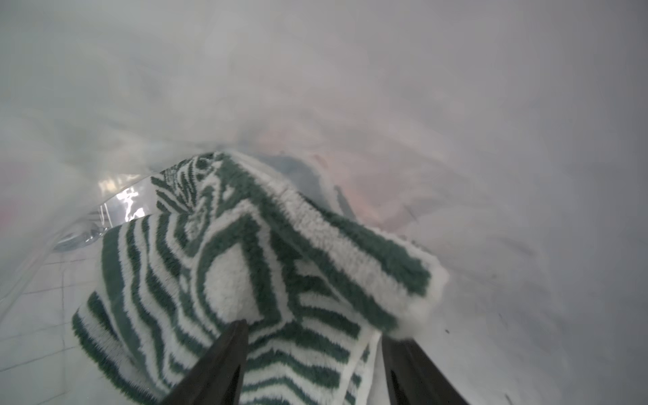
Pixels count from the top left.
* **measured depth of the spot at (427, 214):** 5 inches.
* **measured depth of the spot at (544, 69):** 4 inches.
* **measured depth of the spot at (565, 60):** 4 inches.
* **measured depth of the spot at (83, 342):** 6 inches.
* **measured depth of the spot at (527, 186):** 4 inches.
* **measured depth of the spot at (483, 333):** 4 inches.
